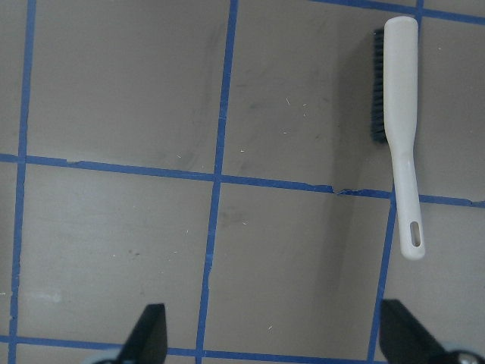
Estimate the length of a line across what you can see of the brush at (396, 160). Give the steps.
Real size ≈ 24.9 cm
Opposite edges: (392, 18), (399, 237)
Apparent size = √((399 - 392)² + (237 - 18)²) = 219 px
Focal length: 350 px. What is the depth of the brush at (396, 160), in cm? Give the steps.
Depth = focal length · real size / apparent size = 350 · 24.9 / 219 = 39.8 cm
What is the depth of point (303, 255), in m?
0.47
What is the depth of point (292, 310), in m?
0.48
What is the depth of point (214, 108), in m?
0.45
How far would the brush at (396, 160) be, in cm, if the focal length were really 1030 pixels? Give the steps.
Depth = focal length · real size / apparent size = 1030 · 24.9 / 219 = 117.1 cm
